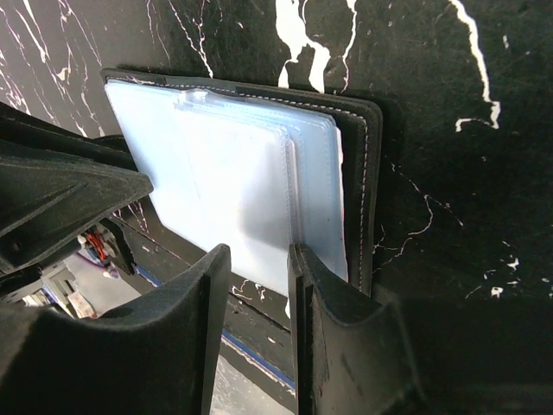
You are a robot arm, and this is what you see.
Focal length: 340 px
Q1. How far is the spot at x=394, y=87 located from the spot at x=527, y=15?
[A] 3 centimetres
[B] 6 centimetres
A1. [A]

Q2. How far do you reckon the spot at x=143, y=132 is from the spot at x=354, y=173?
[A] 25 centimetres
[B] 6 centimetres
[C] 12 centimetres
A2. [C]

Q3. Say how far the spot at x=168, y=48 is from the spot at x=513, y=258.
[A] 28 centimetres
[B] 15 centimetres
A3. [B]

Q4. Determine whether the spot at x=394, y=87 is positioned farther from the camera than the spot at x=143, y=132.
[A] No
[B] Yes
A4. [A]

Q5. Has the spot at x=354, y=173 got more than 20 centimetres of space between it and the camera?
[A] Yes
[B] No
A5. [B]

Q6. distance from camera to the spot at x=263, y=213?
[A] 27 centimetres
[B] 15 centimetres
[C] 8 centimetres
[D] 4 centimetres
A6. [B]

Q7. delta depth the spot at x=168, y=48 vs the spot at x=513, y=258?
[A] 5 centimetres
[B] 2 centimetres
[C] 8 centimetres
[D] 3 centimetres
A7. [A]

